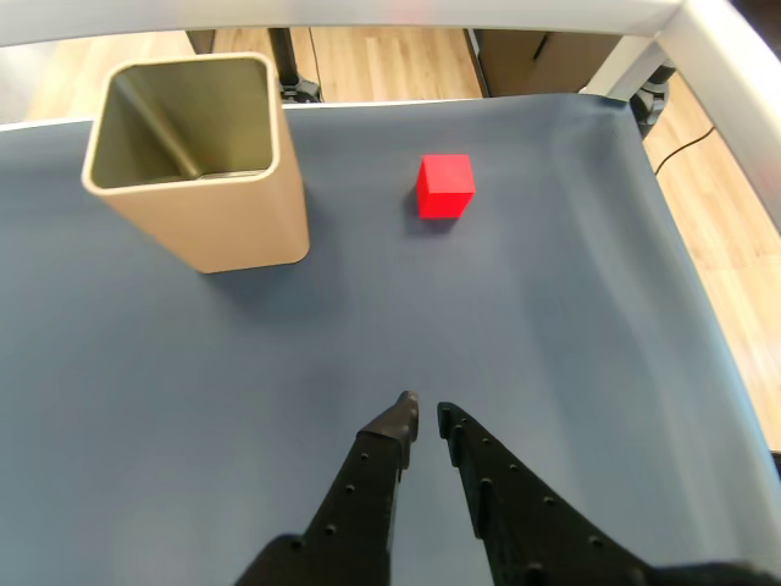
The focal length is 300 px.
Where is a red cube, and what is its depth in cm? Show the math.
Pixel: (446, 183)
Endpoints: (446, 155), (446, 217)
Apparent size = 217 - 155 = 62 px
True size: about 5.0 cm
Depth = focal length * true size / apparent size = 300 * 5.0 / 62 = 24.2 cm
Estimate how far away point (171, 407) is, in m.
0.208
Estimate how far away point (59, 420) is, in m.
0.202
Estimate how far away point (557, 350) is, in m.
0.242
